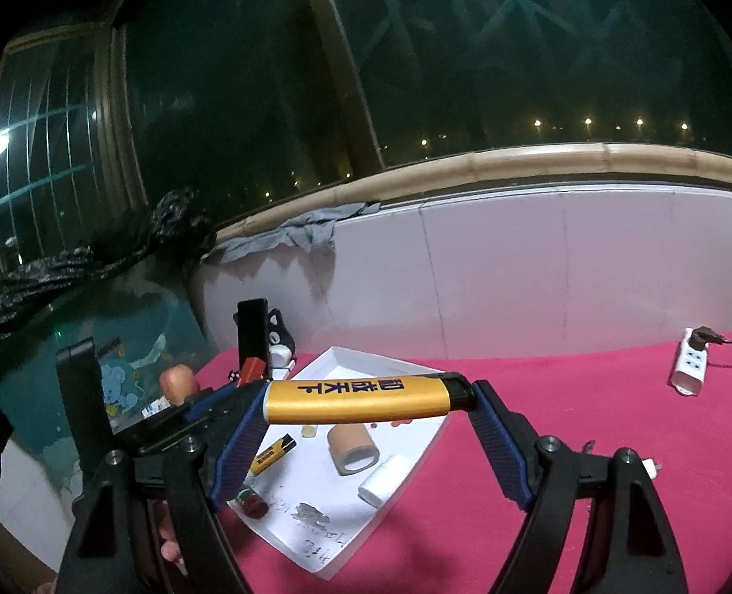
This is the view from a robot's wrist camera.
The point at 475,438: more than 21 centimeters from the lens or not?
yes
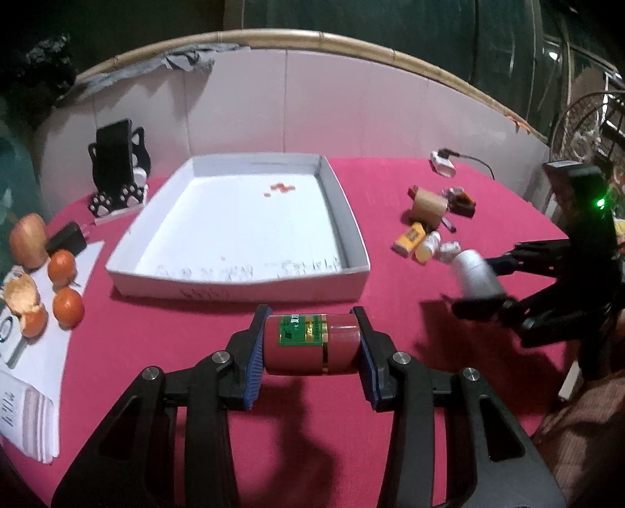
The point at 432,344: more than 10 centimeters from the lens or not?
yes
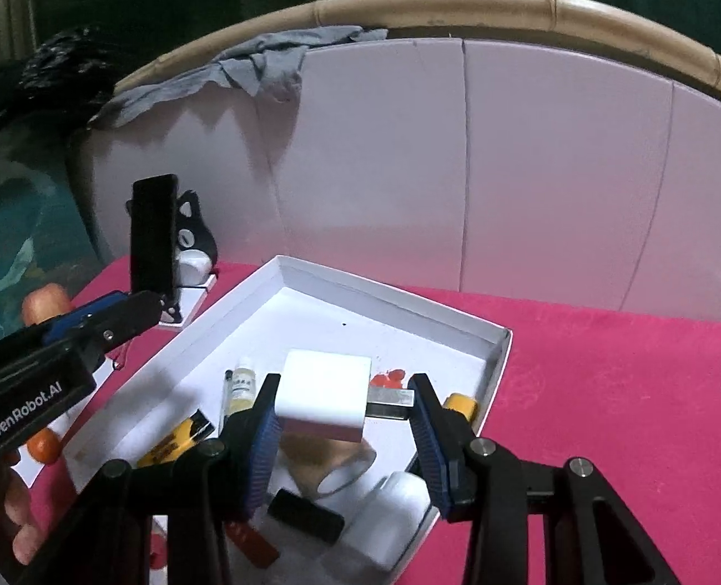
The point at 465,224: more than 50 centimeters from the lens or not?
no
